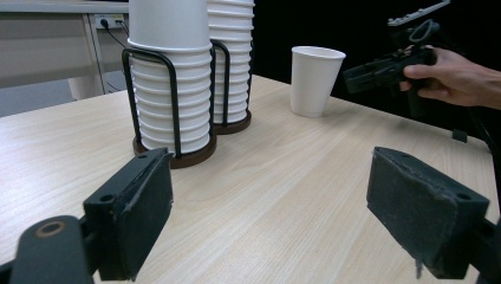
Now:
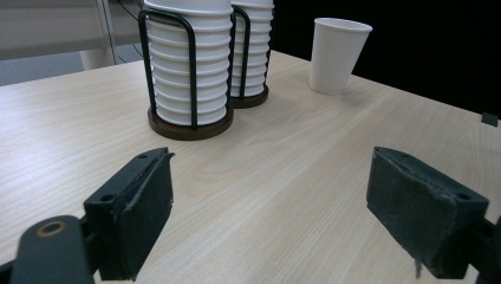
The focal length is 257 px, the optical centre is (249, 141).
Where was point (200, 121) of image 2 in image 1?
[183, 149]
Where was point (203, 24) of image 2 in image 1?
[183, 60]
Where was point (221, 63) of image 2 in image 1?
[202, 94]
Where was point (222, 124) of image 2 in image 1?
[206, 151]
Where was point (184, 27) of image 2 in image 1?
[165, 64]
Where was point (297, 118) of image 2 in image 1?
[279, 142]
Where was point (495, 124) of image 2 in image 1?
[465, 140]
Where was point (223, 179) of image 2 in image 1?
[207, 206]
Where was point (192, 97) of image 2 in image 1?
[174, 127]
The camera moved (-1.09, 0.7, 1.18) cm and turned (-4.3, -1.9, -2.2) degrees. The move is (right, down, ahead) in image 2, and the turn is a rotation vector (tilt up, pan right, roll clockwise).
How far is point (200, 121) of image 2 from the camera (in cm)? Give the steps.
Same point in image 1: (183, 149)
Lens distortion: small
Corrected for the turn = (183, 149) rotated by (4.3, 1.9, 2.2) degrees = (192, 127)
Parallax in x = 192 - 200 = -8 px, too small to triangulate
Estimated depth ≈ 28.9 cm
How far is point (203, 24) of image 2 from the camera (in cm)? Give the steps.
Same point in image 1: (183, 60)
Lens distortion: small
Corrected for the turn = (183, 60) rotated by (4.3, 1.9, 2.2) degrees = (194, 37)
Parallax in y = 37 - 24 = 13 px
Pixels from centre = 37 - 141 = -104 px
Depth = (focal length × move down - pixels from centre × move ahead) / parallax = (257 × 0.7 - (-104) × 1.18) / 13 = (179.9 - (-122.72)) / 13 = 302.62 / 13 = 23.3 cm
